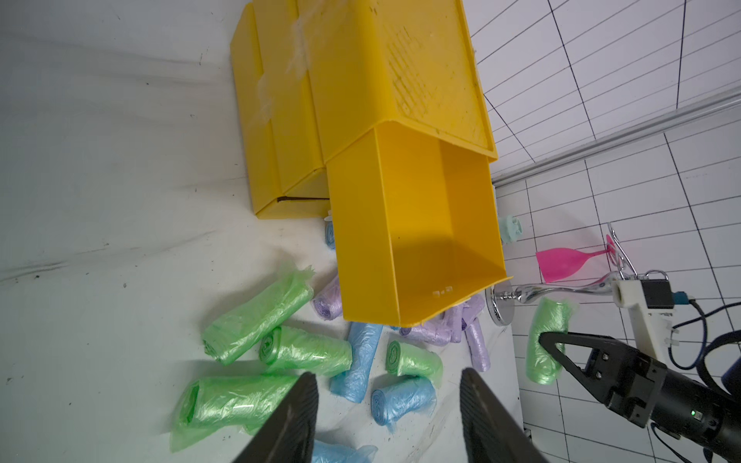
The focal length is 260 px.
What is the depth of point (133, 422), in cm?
20.8
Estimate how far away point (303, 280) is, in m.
0.297
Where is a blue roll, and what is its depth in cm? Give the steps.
Location: (410, 396)
Opposite edges: (373, 416), (432, 385)
Size in pixels = √((432 − 373)² + (416 − 385)²) = 67 px
Real size ≈ 10.4 cm
Distance = focal length × real size ÷ size in pixels = 260 × 10.4 ÷ 67 = 40.4 cm
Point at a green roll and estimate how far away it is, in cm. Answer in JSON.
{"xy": [291, 349], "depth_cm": 27.4}
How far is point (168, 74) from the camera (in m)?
0.273
